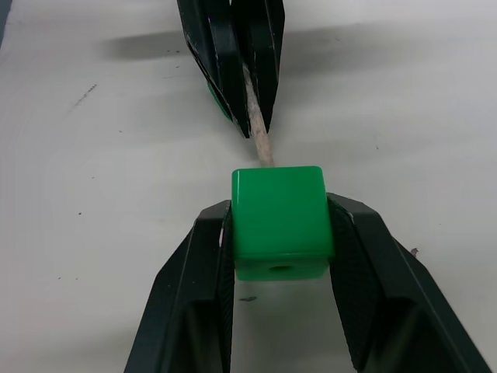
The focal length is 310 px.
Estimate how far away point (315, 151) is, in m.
0.12
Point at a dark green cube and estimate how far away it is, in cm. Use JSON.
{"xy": [279, 217], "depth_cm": 8.1}
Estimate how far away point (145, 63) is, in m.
0.15
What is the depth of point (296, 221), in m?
0.08
